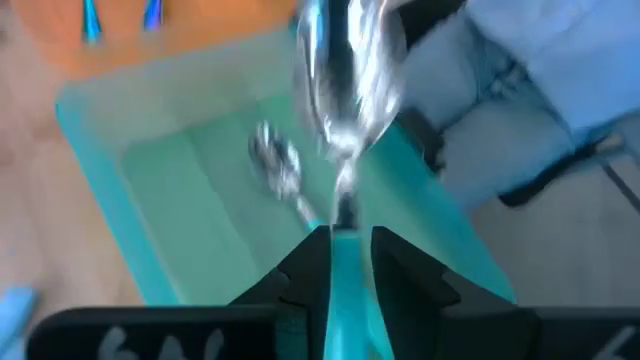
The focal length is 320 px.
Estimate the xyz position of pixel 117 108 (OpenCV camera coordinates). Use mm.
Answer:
(-154, -56, 241)

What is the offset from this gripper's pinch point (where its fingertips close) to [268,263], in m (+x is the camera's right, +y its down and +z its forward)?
(-0.049, 0.038, 0.121)

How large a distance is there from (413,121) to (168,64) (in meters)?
0.20

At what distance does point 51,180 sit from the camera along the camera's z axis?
213mm

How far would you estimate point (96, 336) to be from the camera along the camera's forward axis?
0.118 ft

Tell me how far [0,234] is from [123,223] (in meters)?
0.07

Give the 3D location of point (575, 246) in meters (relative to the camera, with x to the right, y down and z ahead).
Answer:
(0.957, 0.240, 1.212)

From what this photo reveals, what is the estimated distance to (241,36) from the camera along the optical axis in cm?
29.2

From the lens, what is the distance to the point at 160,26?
0.27 m

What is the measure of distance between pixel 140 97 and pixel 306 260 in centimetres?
23.5

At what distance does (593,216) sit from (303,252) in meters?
1.64

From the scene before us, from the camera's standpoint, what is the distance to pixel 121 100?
244mm

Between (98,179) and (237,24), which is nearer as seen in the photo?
(98,179)

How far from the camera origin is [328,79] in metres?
0.09

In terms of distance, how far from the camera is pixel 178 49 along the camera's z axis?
0.27 m

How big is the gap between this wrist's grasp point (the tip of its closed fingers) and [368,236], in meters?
0.15

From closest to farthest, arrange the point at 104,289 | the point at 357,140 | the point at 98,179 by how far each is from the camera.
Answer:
the point at 357,140
the point at 104,289
the point at 98,179

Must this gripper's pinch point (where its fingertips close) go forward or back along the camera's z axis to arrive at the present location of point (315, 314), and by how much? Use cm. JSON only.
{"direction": "back", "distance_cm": 4.9}

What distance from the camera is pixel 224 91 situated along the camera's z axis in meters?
0.27

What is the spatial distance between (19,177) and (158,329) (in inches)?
9.86

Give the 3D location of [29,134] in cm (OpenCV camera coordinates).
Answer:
(-20.1, -3.3, 21.9)

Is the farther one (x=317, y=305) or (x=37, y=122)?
(x=37, y=122)

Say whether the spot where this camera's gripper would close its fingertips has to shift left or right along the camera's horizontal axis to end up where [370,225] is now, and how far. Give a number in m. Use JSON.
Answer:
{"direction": "right", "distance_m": 0.028}

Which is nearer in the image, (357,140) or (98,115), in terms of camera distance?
(357,140)

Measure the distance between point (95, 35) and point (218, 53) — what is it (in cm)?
9.4

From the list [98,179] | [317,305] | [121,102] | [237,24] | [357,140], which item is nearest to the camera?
[317,305]

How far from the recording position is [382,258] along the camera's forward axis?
0.09 meters
